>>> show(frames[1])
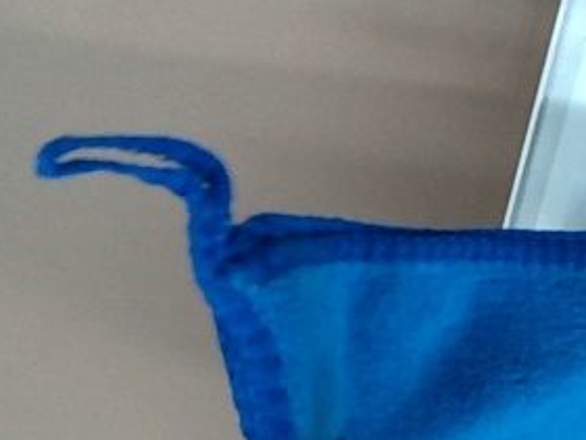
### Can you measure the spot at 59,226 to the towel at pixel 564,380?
about 25.9 centimetres

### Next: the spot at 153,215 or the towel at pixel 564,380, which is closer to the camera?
the towel at pixel 564,380

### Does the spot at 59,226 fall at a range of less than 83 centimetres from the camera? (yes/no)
yes

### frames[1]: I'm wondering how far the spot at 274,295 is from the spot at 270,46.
about 21.5 centimetres

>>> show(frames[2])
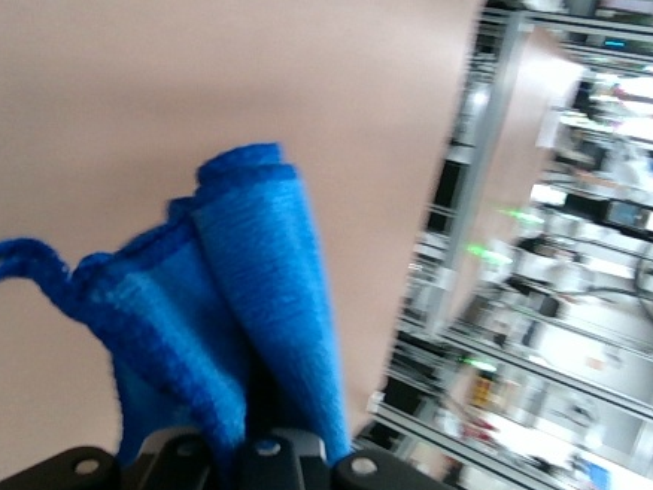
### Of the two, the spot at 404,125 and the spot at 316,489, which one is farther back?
the spot at 404,125

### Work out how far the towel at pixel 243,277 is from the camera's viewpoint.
about 12.7 centimetres

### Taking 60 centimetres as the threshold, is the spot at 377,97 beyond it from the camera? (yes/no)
yes

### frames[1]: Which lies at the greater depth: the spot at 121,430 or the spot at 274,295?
the spot at 121,430

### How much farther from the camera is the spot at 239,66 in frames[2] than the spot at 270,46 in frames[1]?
27.2 centimetres

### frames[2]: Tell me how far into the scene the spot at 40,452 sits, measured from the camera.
about 50.6 centimetres

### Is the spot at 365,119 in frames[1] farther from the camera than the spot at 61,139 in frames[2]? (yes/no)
no

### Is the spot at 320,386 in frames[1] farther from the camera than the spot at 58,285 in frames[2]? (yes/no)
yes

